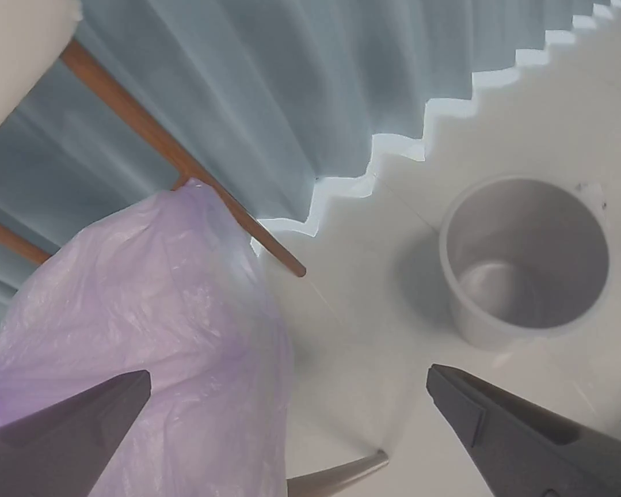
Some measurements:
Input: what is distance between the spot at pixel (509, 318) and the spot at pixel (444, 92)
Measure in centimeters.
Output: 62.4cm
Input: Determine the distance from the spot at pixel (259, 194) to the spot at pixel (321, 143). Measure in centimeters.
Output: 18.9cm
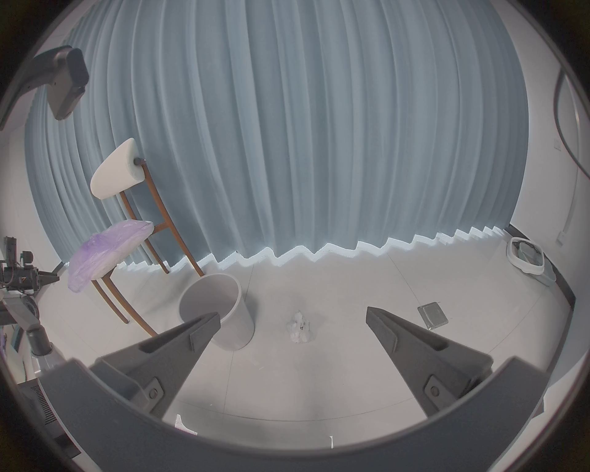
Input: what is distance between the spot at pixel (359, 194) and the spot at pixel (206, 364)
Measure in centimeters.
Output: 95.9cm
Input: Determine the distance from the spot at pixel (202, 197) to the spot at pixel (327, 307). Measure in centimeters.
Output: 79.0cm
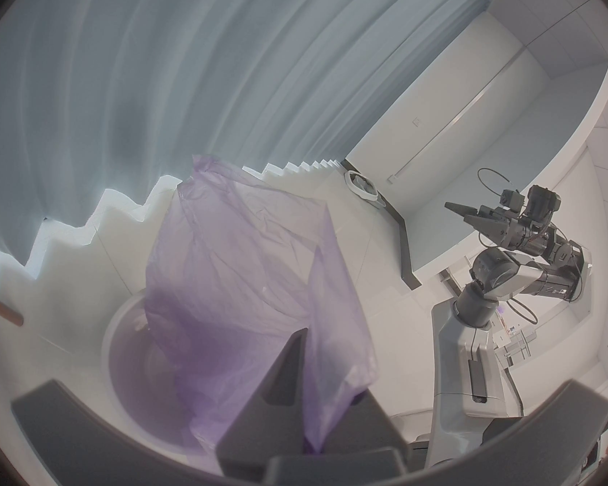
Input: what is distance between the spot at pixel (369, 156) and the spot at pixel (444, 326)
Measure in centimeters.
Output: 206.1cm
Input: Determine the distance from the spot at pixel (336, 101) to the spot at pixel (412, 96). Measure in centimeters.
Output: 134.2cm
